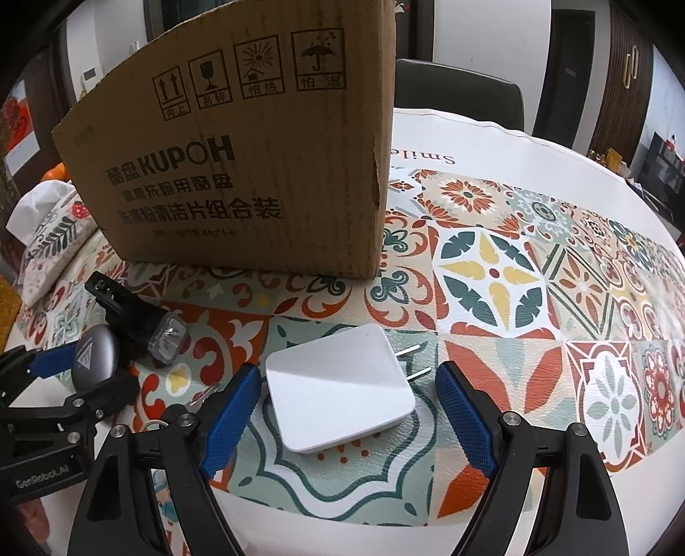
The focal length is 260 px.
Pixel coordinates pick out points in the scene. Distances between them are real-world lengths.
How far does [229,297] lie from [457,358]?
0.136m

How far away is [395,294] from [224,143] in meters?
0.119

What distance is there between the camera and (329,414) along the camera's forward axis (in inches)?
3.57

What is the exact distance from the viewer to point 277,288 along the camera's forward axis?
15.6 cm

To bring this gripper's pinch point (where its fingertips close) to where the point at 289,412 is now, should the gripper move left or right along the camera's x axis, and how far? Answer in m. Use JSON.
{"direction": "left", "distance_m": 0.023}

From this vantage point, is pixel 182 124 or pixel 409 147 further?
pixel 409 147

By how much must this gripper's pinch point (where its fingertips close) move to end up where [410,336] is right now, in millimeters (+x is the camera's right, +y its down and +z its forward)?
(32, -15, 5)

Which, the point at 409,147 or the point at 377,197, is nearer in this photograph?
the point at 377,197

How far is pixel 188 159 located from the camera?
0.094 m

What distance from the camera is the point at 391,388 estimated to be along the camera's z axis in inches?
3.78

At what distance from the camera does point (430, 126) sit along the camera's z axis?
344mm

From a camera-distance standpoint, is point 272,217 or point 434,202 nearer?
point 272,217

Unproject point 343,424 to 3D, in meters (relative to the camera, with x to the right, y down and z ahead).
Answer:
(-0.001, 0.047, 0.089)

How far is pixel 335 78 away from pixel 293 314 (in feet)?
0.384

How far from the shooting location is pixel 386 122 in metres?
0.083

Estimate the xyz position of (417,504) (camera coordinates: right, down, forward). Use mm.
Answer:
(31, 90, 84)

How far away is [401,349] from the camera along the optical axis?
13.0 cm

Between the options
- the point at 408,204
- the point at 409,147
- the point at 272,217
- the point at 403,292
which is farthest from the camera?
the point at 409,147

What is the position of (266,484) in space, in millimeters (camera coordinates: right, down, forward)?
(-35, 84, 91)

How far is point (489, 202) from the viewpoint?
208 mm

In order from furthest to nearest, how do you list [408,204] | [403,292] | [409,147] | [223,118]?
[409,147]
[408,204]
[403,292]
[223,118]

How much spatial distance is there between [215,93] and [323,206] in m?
0.069

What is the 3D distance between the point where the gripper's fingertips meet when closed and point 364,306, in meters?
0.036

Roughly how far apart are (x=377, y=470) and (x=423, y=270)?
0.117 metres

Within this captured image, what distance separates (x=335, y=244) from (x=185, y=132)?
0.301 feet

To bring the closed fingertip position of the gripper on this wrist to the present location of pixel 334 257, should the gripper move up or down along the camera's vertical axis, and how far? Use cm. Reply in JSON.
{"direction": "up", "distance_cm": 5.6}

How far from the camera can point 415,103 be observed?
0.520 metres
